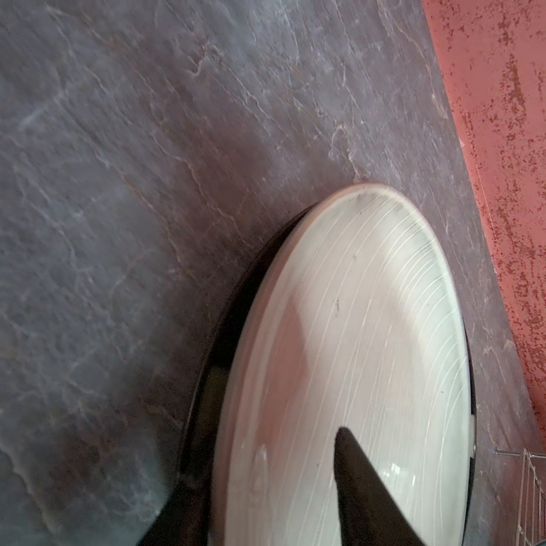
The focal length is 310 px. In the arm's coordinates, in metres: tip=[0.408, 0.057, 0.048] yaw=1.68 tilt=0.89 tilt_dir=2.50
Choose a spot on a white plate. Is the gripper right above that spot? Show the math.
White plate: pixel (353, 346)
Spot straight below the gripper: (215, 419)
Offset right in the picture ≈ 0.070 m
Offset up in the picture ≈ 0.025 m
Picture right, in the arm's axes = (cos(yaw), sin(yaw)) = (cos(1.68), sin(1.68)) = (-0.109, 0.994)
Picture up, in the arm's axes = (-sin(yaw), cos(yaw)) = (-0.994, -0.109)
Move = offset right * picture right + offset up * picture up = 0.070 * (-0.109, 0.994) + 0.025 * (-0.994, -0.109) = (-0.032, 0.067) m
New position = tip + move = (0.408, 0.057) + (-0.032, 0.067) = (0.376, 0.124) m
Length of the move = sqrt((-0.032)^2 + 0.067^2) = 0.074 m
Lined up (within 0.02 m)? 0.074 >= 0.02, so no
